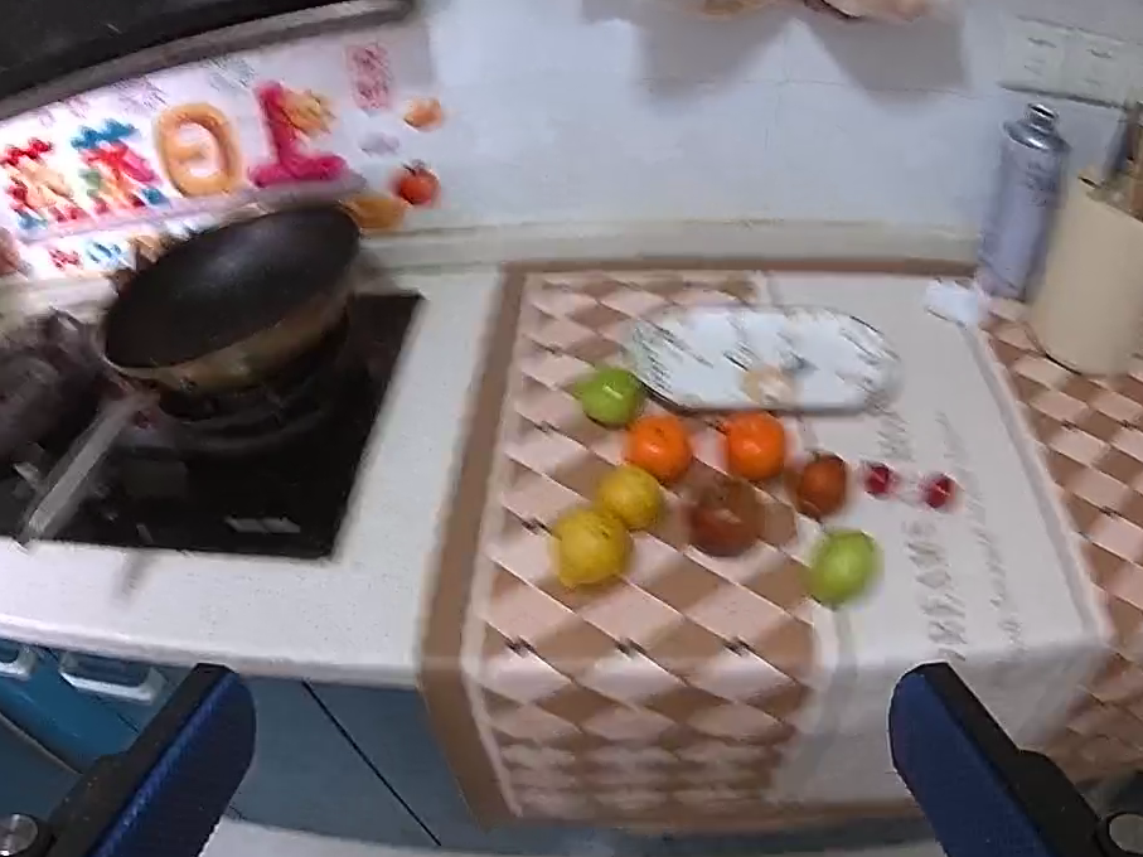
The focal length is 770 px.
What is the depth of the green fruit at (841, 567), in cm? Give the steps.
True size ≈ 6.2 cm
Edges: (822, 603), (861, 532)
Size in pixels = √((861 − 822)² + (603 − 532)²) = 81 px
Distance from the camera = focal length × true size / size in pixels = 770 × 6.2 / 81 = 58.9 cm
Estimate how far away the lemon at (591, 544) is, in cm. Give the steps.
True size ≈ 6.2 cm
Edges: (585, 505), (598, 584)
Size in pixels = √((598 − 585)² + (584 − 505)²) = 80 px
Distance from the camera = focal length × true size / size in pixels = 770 × 6.2 / 80 = 59.7 cm
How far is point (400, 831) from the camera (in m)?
1.03
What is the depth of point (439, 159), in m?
0.88
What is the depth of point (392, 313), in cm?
90.6
